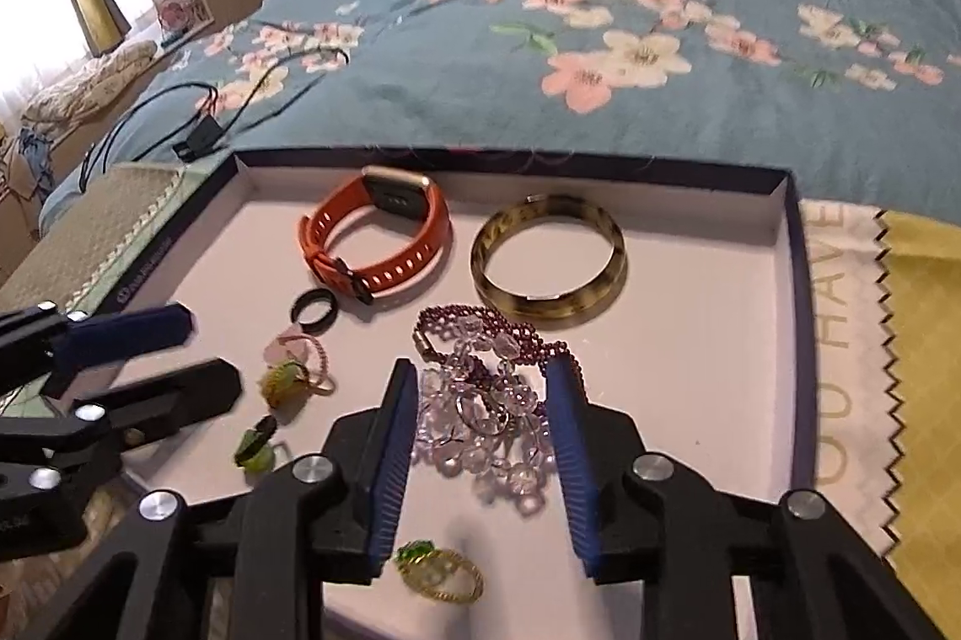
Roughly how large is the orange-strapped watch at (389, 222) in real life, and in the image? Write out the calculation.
Physical span ~ 6.5 cm
Edges: (318, 279), (436, 185)
Apparent span = sqrt((436 - 318)**2 + (279 - 185)**2) = 151 px
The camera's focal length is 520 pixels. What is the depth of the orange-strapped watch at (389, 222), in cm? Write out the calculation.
Depth = focal length * physical span / apparent span = 520 * 6.5 / 151 = 22.4 cm
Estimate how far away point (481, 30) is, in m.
0.503
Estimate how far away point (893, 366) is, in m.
0.137
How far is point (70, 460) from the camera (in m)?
0.088
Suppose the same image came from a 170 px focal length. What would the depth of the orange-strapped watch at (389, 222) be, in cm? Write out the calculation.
Depth = focal length * physical span / apparent span = 170 * 6.5 / 151 = 7.3 cm
